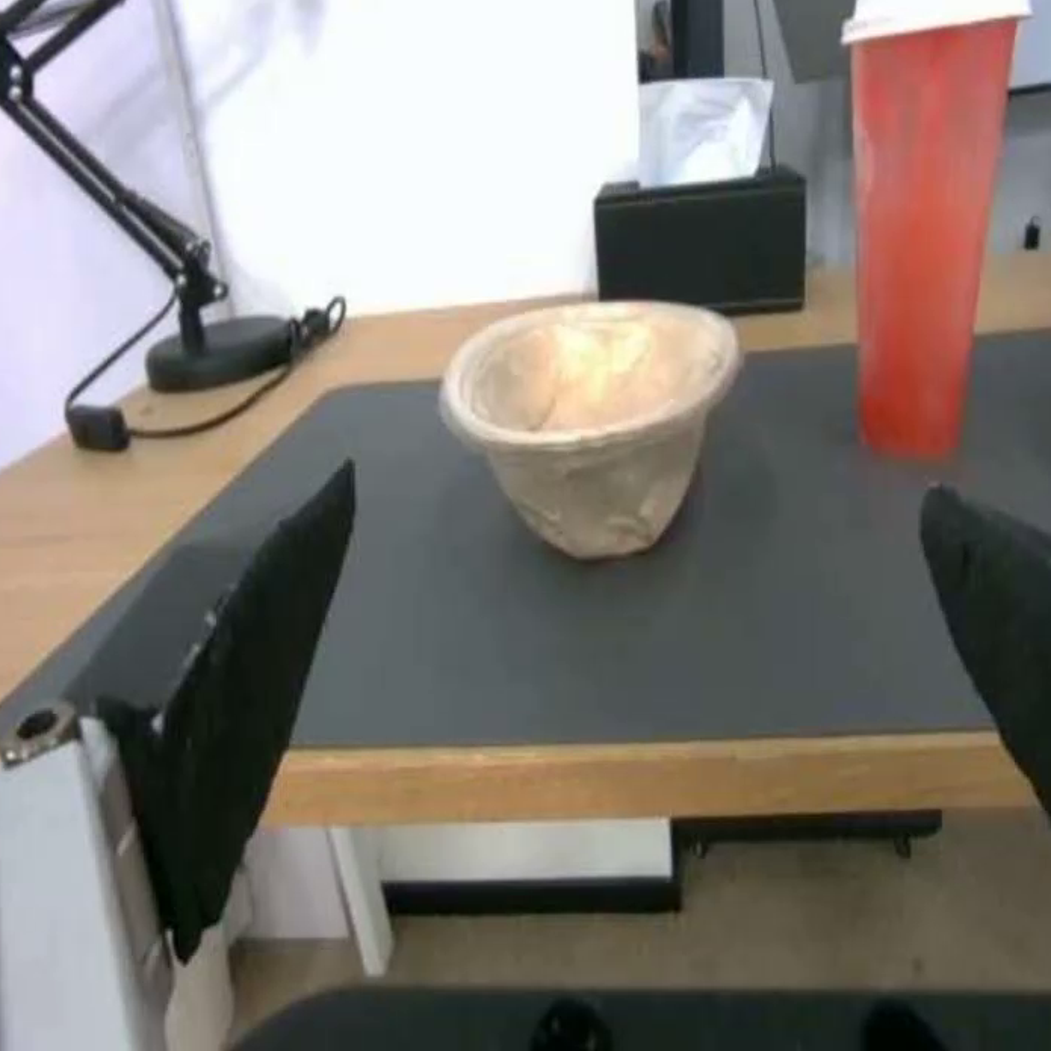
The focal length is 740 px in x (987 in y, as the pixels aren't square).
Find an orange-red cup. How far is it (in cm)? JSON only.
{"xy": [929, 89], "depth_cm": 35.4}
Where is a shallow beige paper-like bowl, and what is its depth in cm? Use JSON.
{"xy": [587, 399], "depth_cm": 45.0}
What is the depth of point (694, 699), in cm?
28.4
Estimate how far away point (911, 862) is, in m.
1.165
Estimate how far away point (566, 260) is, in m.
0.870
